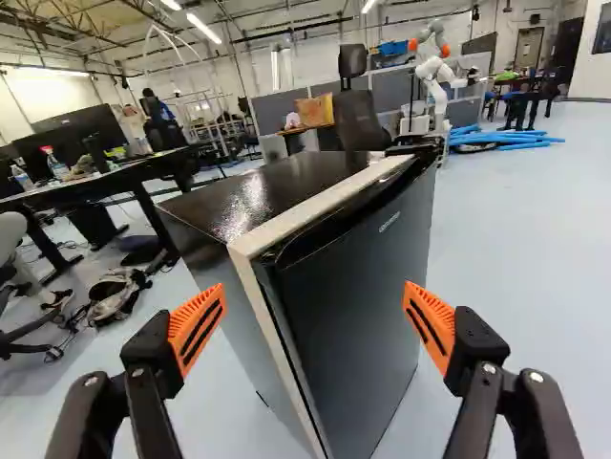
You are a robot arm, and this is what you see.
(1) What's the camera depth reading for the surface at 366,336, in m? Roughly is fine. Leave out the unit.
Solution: 0.4
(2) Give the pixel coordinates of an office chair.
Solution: 358,120
